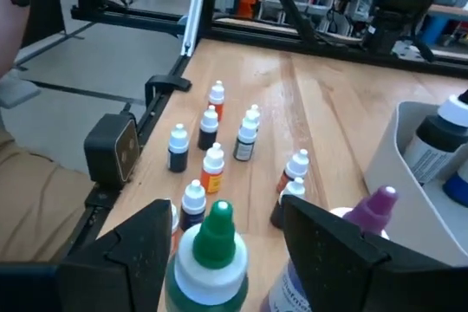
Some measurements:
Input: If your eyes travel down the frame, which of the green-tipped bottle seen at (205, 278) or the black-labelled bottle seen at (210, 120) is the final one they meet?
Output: the green-tipped bottle
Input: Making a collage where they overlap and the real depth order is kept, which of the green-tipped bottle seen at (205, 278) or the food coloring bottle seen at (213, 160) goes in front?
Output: the green-tipped bottle
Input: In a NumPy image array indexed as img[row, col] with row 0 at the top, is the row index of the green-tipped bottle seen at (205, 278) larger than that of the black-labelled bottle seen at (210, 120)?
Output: yes
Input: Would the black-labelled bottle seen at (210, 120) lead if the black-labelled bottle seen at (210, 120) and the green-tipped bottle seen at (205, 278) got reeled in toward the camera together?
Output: no
